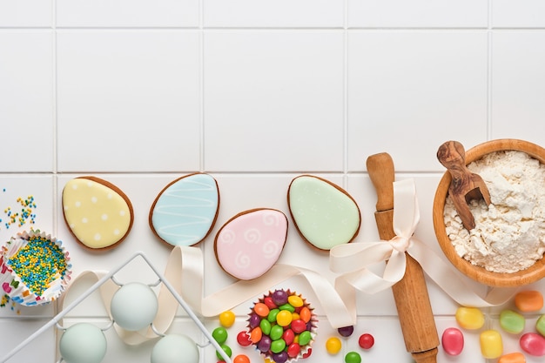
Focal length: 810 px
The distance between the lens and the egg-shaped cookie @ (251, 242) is 779 mm.
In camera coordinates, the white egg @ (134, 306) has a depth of 730 mm.
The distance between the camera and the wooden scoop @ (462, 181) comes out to 738 mm.
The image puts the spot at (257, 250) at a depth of 779 mm.
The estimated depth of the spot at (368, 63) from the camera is 796 mm.
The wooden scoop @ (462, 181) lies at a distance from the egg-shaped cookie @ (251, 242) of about 207 mm.
